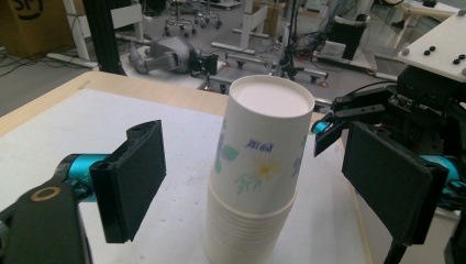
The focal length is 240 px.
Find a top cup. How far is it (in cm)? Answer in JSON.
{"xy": [264, 143], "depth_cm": 13.6}
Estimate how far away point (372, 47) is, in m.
3.177
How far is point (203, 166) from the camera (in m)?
0.338
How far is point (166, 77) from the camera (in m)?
1.840
